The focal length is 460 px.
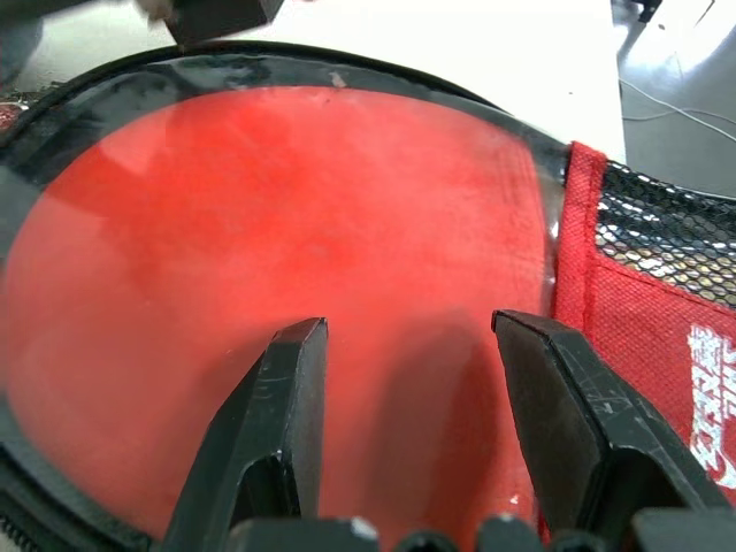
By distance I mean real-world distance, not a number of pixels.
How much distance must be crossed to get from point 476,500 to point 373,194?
89mm

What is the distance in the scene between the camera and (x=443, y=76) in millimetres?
205

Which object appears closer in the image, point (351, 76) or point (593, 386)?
point (593, 386)

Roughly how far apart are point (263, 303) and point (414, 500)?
0.059 metres

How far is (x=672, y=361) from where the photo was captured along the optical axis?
11.7cm

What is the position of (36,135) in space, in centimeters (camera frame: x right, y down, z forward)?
(-9.6, -4.2, 12.9)

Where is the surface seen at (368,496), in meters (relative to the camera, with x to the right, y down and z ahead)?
(0.000, 0.046, 0.095)

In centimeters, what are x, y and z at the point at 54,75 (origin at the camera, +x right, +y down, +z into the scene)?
(-11.1, -7.3, 15.9)

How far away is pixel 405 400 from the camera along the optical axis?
10.6cm

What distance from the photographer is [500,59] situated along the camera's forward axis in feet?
0.722

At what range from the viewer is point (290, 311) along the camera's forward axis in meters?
0.116

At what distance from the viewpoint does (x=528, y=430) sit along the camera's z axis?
0.087 metres

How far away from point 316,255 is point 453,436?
59mm

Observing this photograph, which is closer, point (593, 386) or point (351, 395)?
point (593, 386)

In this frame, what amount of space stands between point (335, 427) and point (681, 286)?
10.7 centimetres

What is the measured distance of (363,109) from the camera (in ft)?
0.533

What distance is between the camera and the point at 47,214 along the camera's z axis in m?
0.120

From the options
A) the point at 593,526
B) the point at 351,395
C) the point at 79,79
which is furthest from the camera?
the point at 79,79

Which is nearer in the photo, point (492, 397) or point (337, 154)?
point (492, 397)

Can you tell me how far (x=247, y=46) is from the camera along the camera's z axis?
0.162m

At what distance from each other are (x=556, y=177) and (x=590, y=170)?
0.035 feet

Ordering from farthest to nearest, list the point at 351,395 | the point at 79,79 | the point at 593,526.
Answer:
the point at 79,79 > the point at 351,395 > the point at 593,526

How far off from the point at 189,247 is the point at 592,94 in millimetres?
201
